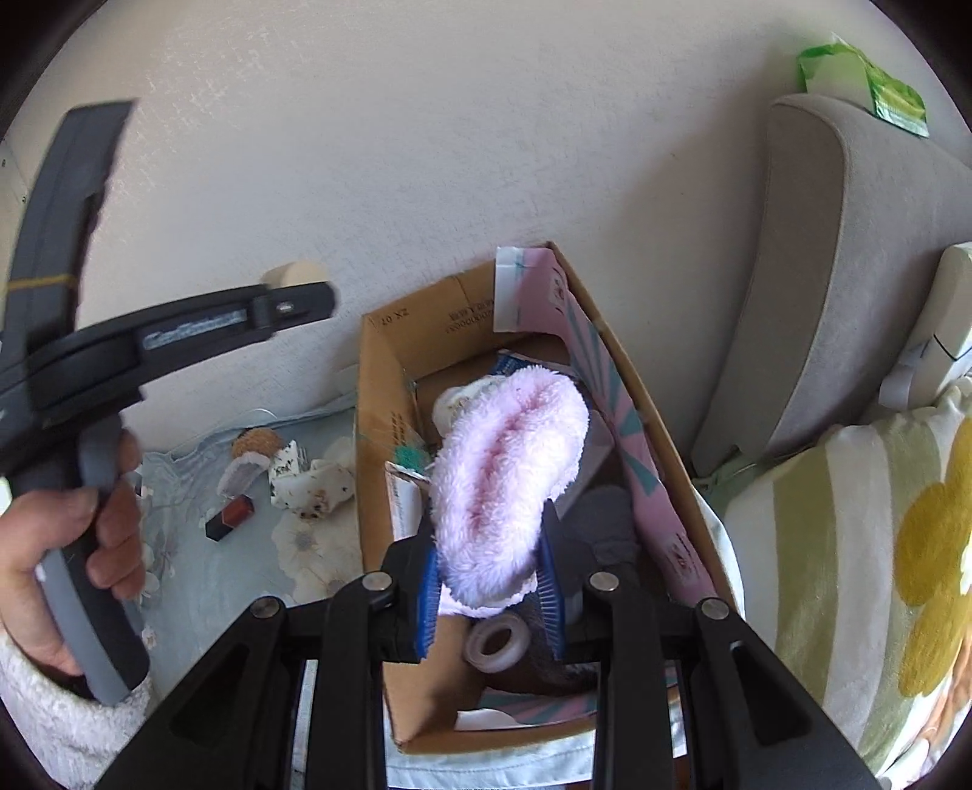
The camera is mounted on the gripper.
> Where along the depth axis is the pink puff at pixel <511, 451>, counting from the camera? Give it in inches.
4.0 inches
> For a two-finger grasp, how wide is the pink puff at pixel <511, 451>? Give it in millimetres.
33 millimetres
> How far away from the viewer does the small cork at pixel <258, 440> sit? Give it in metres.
0.332 metres
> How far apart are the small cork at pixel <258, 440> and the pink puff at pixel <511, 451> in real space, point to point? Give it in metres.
0.337 metres
